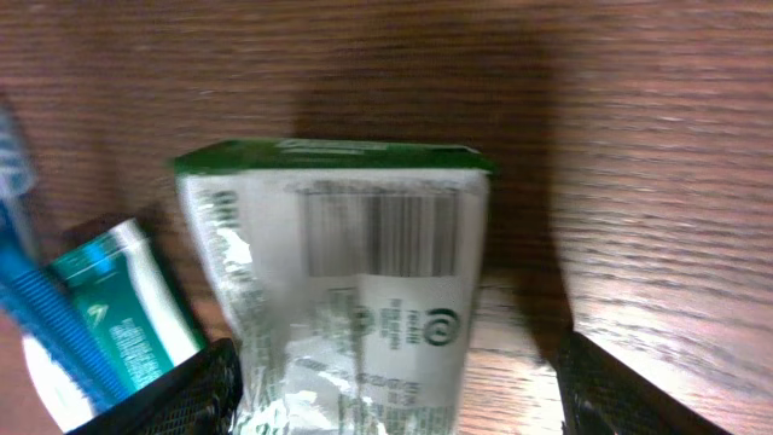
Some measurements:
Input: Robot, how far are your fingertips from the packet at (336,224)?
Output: 4.4 cm
